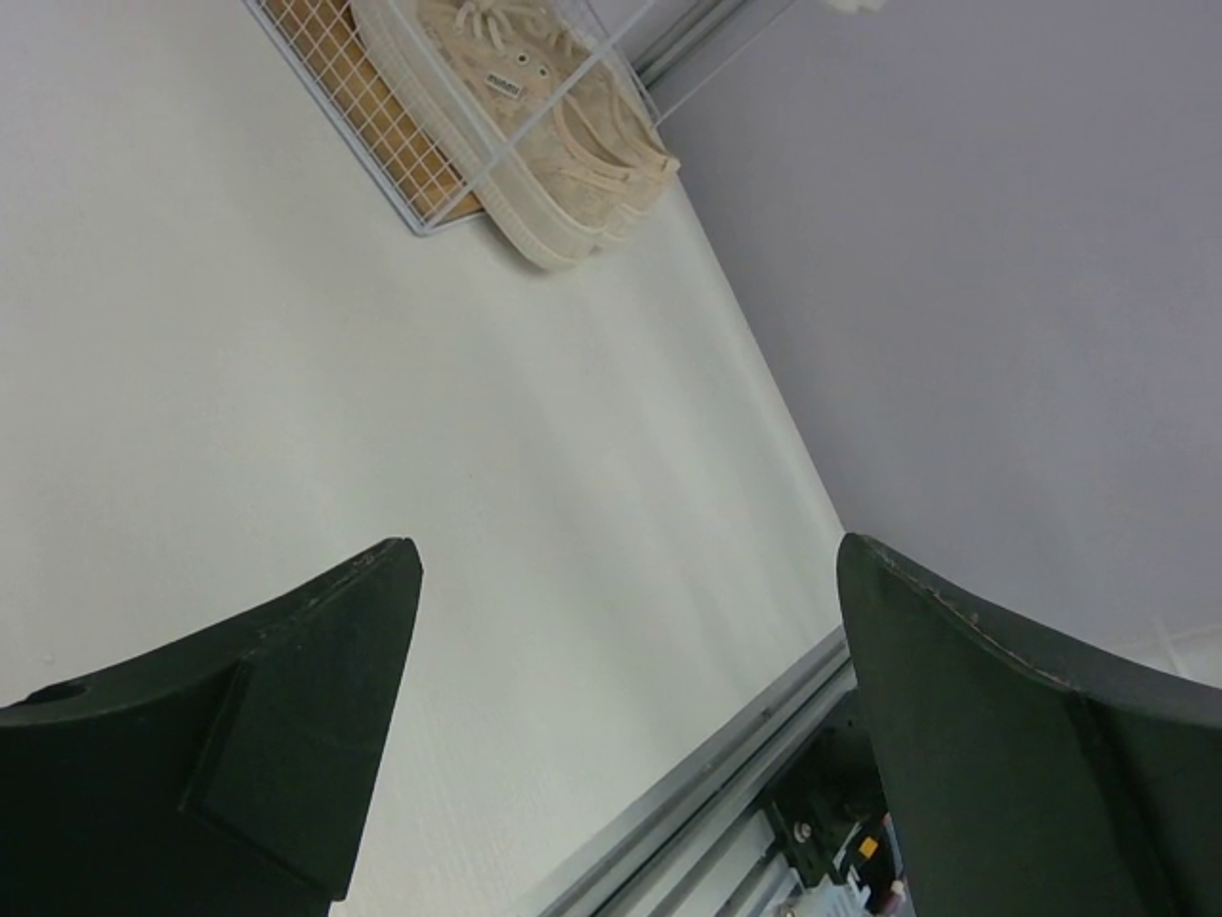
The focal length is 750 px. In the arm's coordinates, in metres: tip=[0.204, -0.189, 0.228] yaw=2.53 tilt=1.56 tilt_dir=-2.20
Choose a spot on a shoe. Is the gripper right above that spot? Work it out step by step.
Shoe: at (468, 81)
Going straight down, the gripper lands at: (203, 771)
Offset right in the picture ~ -0.009 m (as if seen from straight overhead; perspective puts the point's pixel right of the landing spot)
Offset up in the picture ~ 0.415 m
Picture right, in the arm's axes = (cos(yaw), sin(yaw)) = (cos(2.53), sin(2.53)) = (-0.819, 0.574)
Picture up, in the arm's axes = (-sin(yaw), cos(yaw)) = (-0.574, -0.819)
Move = offset right * picture right + offset up * picture up = -0.009 * (-0.819, 0.574) + 0.415 * (-0.574, -0.819) = (-0.231, -0.345) m
Goal = tip + move = (0.204, -0.189) + (-0.231, -0.345) = (-0.027, -0.534) m
Distance to move = sqrt((-0.231)**2 + (-0.345)**2) = 0.415 m
Lined up (within 0.02 m)? 0.415 >= 0.02, so no
